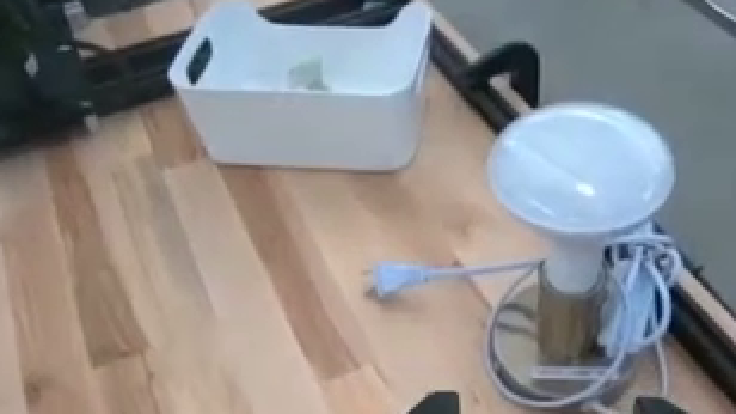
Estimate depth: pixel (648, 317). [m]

Estimated at 0.468 m.

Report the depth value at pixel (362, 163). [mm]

Estimated at 657 mm.

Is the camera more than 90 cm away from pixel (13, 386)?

no

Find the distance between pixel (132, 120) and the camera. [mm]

755 mm.

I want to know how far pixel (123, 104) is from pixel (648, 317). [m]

I get 0.524 m.

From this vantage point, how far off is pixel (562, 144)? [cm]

40.7 cm or so.

